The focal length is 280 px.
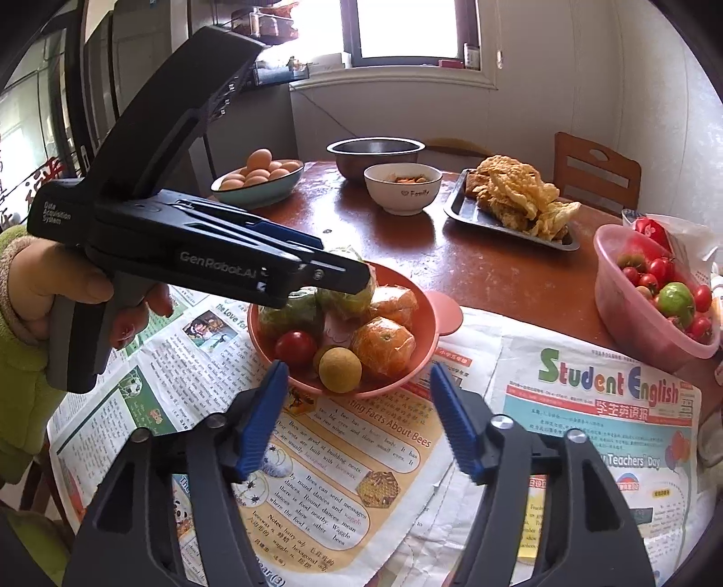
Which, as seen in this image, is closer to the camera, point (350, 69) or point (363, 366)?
point (363, 366)

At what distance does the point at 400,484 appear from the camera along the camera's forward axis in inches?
5.34

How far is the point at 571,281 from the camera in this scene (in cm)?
26.0

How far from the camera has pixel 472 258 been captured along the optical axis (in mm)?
303

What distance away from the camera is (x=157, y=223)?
0.069m

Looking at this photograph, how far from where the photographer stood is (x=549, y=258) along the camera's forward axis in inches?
11.71

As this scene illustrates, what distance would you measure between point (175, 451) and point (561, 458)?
0.377 ft

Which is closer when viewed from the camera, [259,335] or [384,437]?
[384,437]

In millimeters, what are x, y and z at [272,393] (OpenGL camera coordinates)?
(-33, -37, -99)

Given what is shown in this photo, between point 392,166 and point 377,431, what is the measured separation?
0.396 m

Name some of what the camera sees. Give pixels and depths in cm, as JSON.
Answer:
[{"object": "small yellow fruit", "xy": [340, 369], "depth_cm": 15.6}, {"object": "red tomato", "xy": [296, 348], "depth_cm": 18.2}]

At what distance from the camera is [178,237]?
7.4cm

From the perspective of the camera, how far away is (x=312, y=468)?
0.146m

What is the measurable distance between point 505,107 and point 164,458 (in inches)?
51.36

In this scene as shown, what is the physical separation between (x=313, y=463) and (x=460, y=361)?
0.421 feet

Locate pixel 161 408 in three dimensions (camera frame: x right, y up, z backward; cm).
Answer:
(-16.1, -9.1, -17.3)

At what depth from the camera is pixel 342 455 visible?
0.152 metres

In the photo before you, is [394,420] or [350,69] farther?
[350,69]
